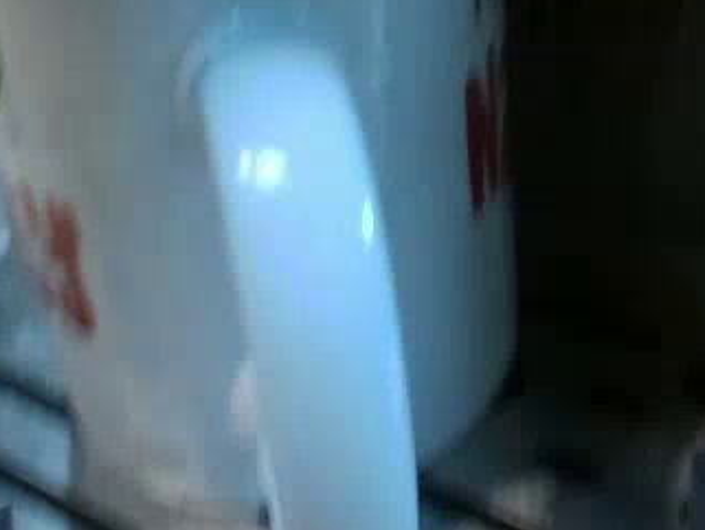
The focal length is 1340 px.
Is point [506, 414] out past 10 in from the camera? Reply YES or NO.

NO.

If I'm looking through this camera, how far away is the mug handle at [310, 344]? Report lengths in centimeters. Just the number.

13.5

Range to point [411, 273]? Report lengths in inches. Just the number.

7.5

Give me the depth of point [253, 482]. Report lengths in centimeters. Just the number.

20.4

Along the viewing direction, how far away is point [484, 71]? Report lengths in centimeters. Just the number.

18.7

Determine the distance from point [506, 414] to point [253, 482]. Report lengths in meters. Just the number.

0.042

